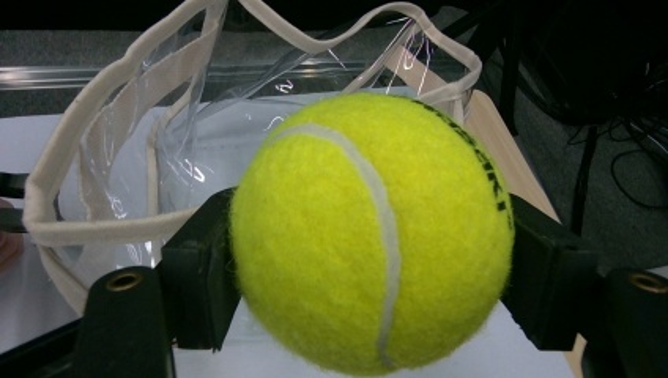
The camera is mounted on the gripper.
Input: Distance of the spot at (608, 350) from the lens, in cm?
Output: Maybe 6.3 centimetres.
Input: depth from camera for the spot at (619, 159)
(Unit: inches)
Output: It's about 53.5 inches away.
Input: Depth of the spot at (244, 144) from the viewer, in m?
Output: I'd estimate 0.373 metres.
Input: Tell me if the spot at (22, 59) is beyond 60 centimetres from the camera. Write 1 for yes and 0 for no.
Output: 1
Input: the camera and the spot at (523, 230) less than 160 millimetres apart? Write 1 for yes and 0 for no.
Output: 1
